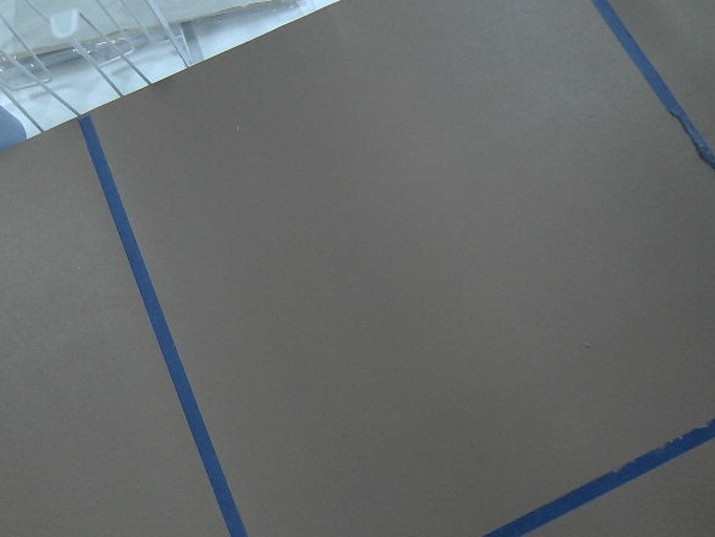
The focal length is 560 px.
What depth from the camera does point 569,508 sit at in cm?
35.1

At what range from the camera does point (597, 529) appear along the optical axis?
34.7cm

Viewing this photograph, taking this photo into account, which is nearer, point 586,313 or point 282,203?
point 586,313

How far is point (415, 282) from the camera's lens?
1.291ft

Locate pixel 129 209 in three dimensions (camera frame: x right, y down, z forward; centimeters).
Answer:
(-17.1, -4.4, 42.5)

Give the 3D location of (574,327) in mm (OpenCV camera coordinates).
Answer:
(147, 40, 377)

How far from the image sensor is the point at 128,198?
42.7 cm

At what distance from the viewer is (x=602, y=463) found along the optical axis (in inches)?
13.99

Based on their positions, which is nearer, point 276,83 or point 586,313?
point 586,313

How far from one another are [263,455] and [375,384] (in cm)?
8.8

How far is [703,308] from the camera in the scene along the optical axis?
37.3 cm

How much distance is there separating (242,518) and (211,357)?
10.7 cm

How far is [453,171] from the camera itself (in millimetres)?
411

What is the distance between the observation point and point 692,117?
1.329ft

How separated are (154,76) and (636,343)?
0.469m

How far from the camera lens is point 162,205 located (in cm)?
42.3

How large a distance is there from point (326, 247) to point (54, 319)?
7.97 inches

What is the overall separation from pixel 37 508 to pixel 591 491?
0.363 metres

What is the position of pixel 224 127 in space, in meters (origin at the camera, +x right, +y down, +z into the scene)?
(-0.102, -0.109, 0.434)

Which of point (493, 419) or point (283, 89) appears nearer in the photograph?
point (493, 419)

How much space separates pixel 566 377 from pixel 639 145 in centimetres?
17.8
